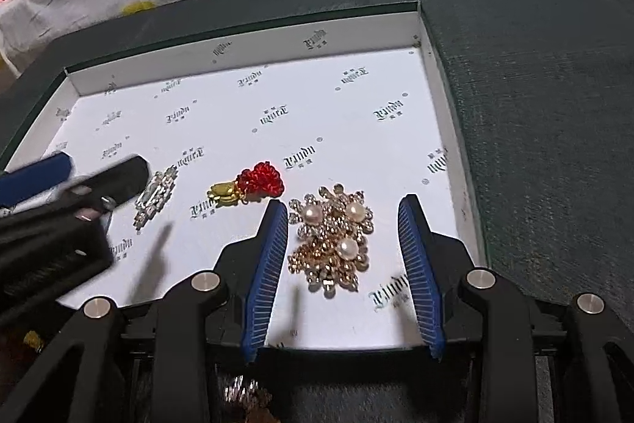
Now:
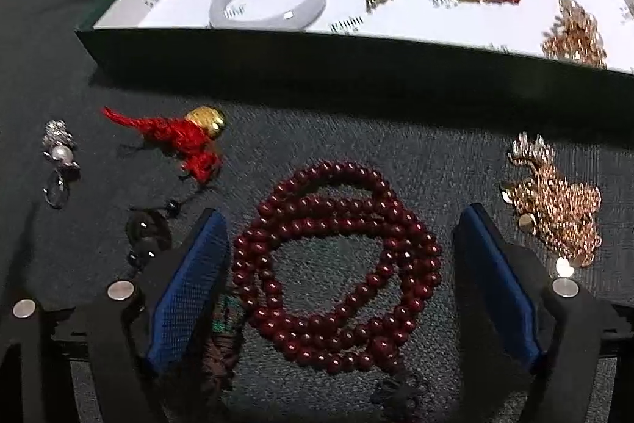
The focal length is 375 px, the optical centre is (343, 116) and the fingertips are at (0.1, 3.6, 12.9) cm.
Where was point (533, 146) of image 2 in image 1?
[244, 391]
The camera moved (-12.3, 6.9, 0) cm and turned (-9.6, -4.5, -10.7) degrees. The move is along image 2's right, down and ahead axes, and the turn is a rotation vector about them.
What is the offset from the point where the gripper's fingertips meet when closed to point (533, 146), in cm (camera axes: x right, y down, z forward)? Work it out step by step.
In image 1: (244, 391)
Lens distortion: too large to triangulate
Depth ≈ 13.7 cm
Right of the camera ≈ 7.6 cm
Down from the camera ≈ 1.2 cm
From the fingertips = (right, down, depth) - fingertips = (7.6, 1.2, 13.7) - (0.1, 3.6, 12.9) = (7.5, -2.4, 0.8) cm
Between the fingers? no
